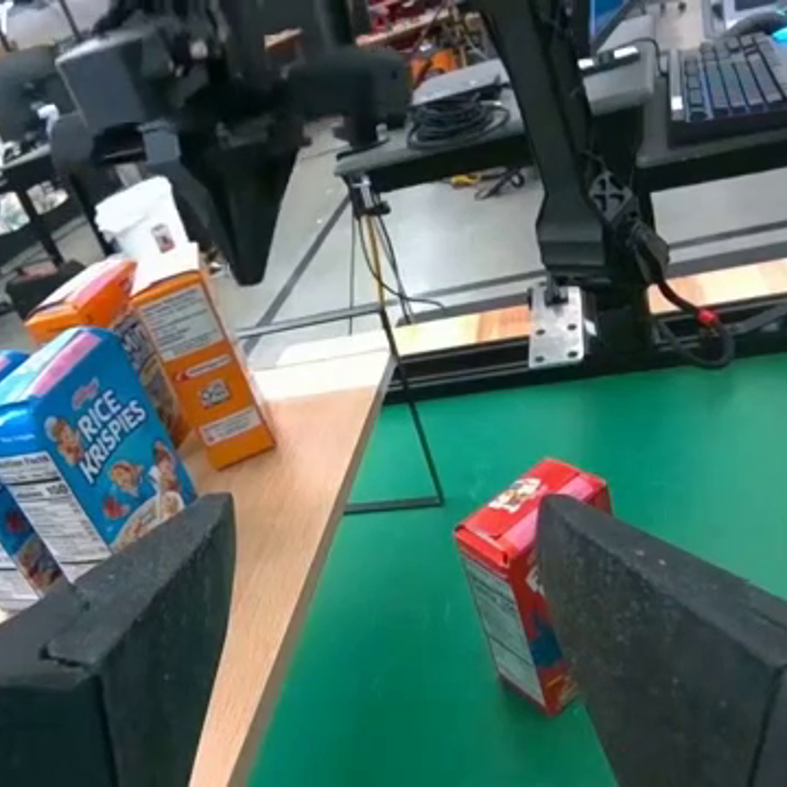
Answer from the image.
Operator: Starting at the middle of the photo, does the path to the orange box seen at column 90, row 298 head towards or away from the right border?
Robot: Away from
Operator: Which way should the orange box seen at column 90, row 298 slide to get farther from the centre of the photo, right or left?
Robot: Left
